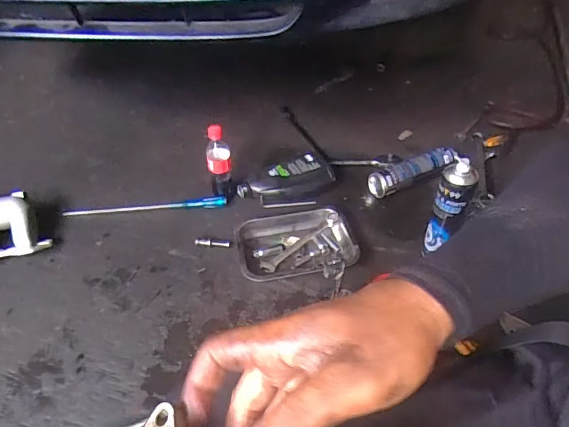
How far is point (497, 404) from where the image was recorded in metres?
0.326

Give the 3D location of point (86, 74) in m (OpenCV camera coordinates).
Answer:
(-0.655, -0.456, 1.503)

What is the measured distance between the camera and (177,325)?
2.753ft

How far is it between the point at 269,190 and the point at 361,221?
0.234 meters

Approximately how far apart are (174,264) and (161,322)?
0.151 metres

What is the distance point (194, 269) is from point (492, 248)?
0.746 metres

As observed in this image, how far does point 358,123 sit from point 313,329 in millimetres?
1161

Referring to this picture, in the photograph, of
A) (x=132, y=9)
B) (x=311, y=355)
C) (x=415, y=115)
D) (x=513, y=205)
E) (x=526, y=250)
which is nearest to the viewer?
(x=311, y=355)

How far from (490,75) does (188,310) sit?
1225mm

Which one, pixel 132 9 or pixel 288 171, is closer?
pixel 132 9

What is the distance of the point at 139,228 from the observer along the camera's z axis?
3.464 feet

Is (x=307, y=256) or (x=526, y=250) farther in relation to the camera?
(x=307, y=256)

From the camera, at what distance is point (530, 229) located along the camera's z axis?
300 millimetres

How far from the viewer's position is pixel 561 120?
1.387 m

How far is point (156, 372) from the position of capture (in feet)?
2.538

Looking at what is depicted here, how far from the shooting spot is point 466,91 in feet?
4.626

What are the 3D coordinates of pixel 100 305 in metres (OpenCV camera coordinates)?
(-0.374, 0.189, 0.889)

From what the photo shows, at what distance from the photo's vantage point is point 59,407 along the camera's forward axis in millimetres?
740

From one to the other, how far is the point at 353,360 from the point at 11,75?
173.8 centimetres

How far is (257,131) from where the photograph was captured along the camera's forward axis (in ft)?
4.221

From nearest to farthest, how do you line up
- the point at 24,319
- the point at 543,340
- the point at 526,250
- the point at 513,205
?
the point at 526,250 → the point at 513,205 → the point at 543,340 → the point at 24,319

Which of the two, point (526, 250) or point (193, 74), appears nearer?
point (526, 250)

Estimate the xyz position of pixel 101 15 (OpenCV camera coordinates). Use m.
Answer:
(-0.312, -0.335, 0.781)
